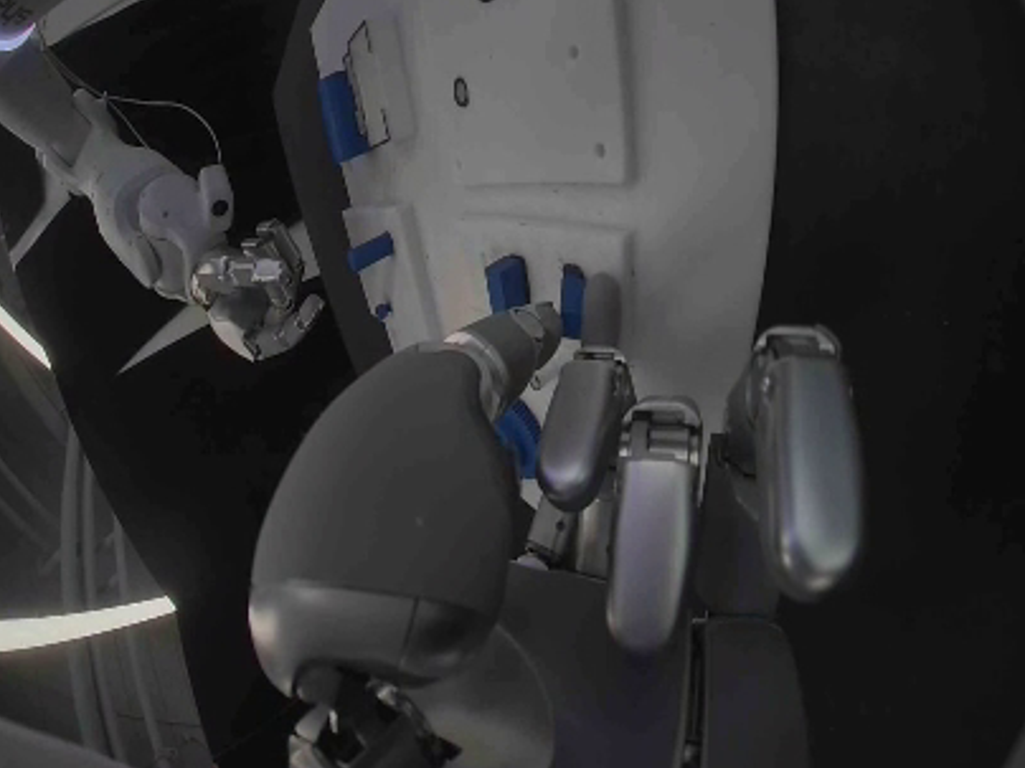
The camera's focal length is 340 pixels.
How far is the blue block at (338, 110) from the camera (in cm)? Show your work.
Real size ≈ 5.8 cm
Edges: (328, 77), (352, 155)
Size in the image = √((352 - 328)² + (155 - 77)²) = 82 px
Distance from the camera = focal length · real size / size in the image = 340 · 5.8 / 82 = 24.0 cm
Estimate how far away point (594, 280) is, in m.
0.134
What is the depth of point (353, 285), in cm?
46.3
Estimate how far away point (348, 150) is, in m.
0.246
